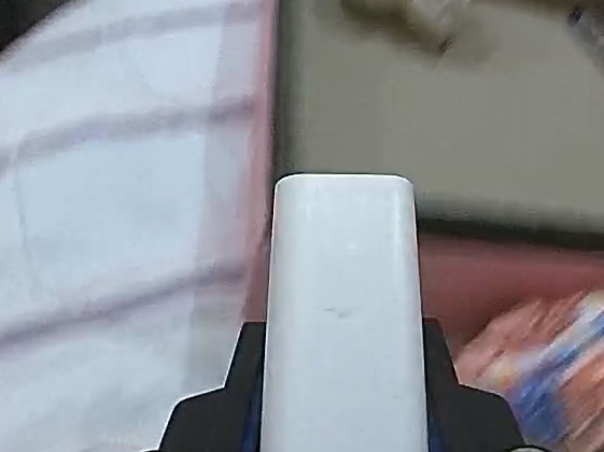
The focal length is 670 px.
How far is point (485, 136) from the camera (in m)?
0.28
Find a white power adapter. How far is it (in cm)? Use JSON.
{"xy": [341, 325], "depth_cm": 9.5}
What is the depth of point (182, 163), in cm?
23.2
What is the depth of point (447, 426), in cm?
8.7
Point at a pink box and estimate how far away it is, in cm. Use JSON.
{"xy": [565, 131], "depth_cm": 29.4}
